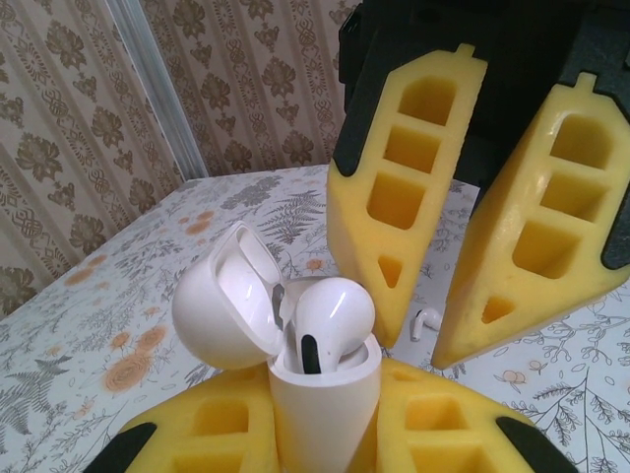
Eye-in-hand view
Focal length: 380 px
**Would sliding the white earbud located at (336, 307) a little leftward in the image bring it nearer to the lid?**
yes

**Which direction, left or right, is a sideways-moving arm going if it passes over the lid before the white earbud located at (336, 307)?**
right

